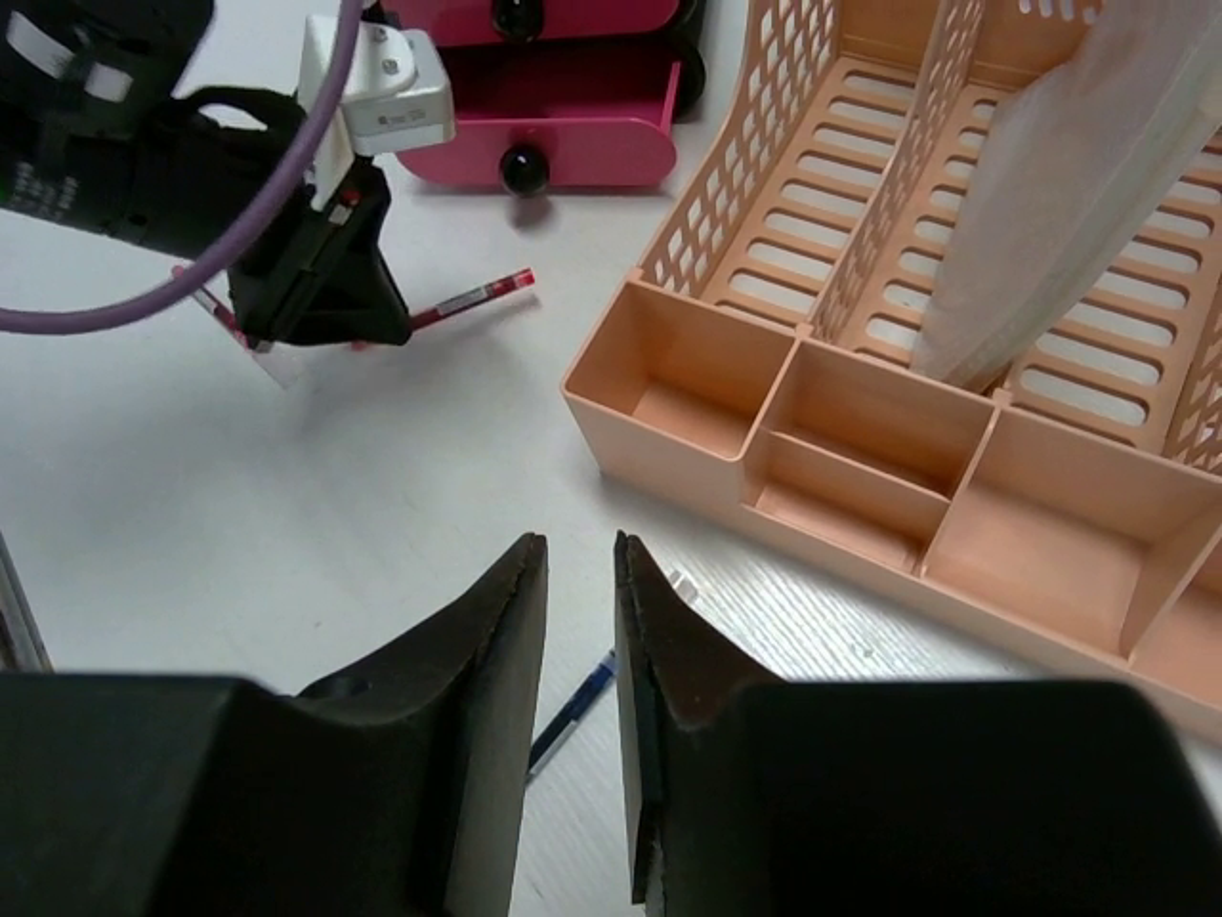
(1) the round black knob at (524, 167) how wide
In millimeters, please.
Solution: It measures about 28 mm.
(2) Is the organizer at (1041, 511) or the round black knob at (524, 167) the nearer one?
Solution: It looks like the organizer is nearer.
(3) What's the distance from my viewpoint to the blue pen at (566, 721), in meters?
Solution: About 0.345 m from the camera.
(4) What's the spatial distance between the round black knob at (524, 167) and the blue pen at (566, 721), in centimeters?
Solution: Close to 30.9 cm.
